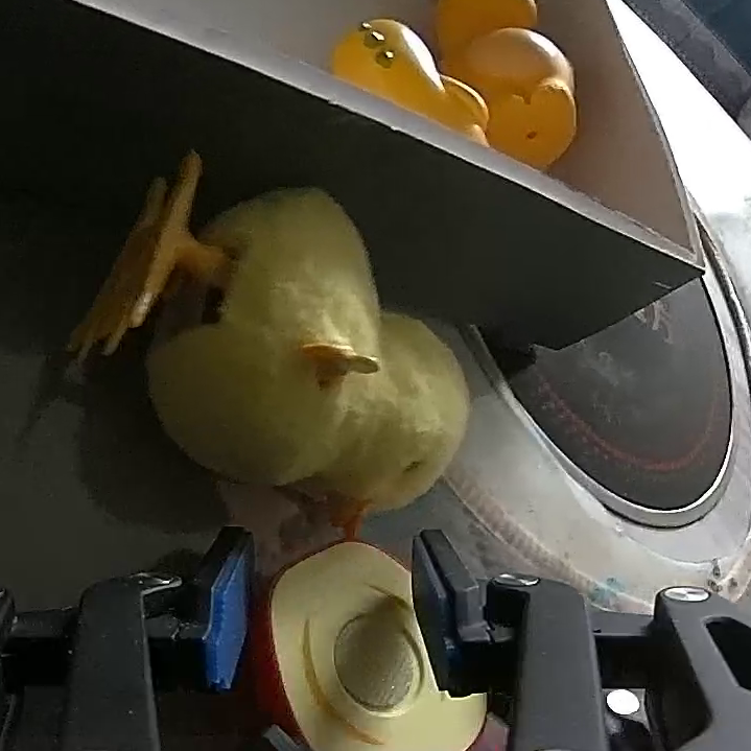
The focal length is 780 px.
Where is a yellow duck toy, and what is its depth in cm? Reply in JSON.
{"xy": [284, 376], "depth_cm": 14.8}
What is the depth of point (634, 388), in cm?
32.4
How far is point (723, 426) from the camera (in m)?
0.369
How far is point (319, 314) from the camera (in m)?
0.148
